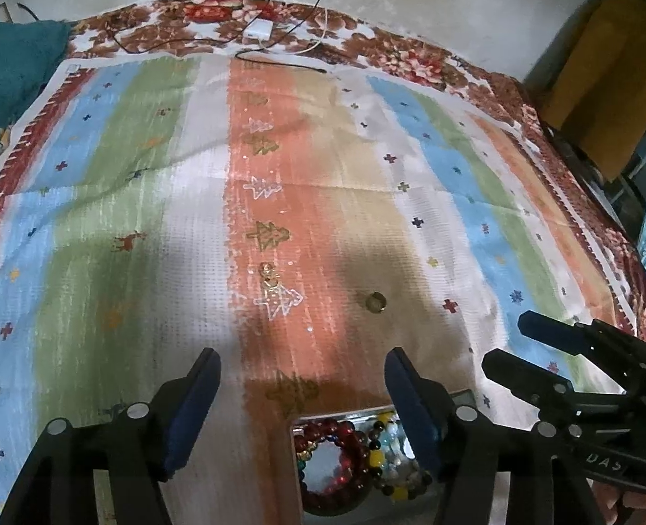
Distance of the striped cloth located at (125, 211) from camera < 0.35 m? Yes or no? yes
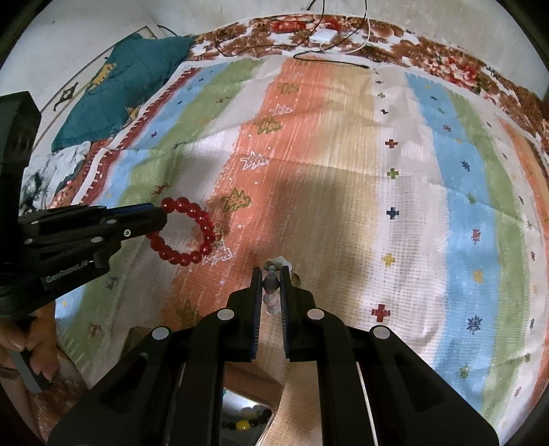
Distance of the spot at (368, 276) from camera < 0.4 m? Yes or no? yes
